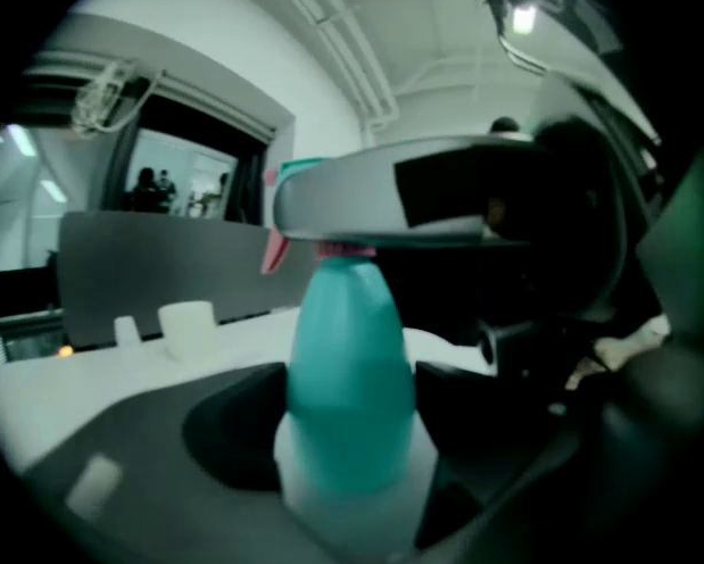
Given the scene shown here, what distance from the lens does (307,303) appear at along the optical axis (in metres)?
0.079

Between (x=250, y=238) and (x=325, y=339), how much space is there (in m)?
0.436

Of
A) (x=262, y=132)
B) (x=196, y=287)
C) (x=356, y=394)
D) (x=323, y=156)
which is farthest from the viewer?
(x=323, y=156)

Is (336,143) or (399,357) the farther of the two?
(336,143)

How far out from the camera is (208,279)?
1.026 feet

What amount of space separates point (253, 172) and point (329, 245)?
110.1cm

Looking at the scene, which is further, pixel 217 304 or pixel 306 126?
pixel 306 126

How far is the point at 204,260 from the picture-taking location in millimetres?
301

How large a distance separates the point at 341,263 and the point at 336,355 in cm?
3.9

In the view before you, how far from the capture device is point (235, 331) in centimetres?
31.5

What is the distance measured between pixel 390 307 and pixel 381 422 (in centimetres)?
5.2

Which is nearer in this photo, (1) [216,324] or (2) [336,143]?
(1) [216,324]

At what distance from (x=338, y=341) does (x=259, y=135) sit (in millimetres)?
1195

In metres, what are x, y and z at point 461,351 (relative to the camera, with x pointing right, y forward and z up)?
(0.156, 0.212, -0.100)

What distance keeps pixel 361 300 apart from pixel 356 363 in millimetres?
26

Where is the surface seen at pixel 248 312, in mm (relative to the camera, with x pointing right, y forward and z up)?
(-267, 400, -79)

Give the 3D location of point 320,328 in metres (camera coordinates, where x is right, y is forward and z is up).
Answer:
(-0.013, 0.070, -0.019)

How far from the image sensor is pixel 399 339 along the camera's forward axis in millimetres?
76

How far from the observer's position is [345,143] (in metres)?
1.249

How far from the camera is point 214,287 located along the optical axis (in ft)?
1.066

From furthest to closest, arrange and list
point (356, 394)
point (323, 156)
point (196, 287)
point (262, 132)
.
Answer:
point (323, 156) → point (262, 132) → point (196, 287) → point (356, 394)

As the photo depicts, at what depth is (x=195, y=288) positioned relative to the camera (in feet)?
0.941

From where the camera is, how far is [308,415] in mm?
66
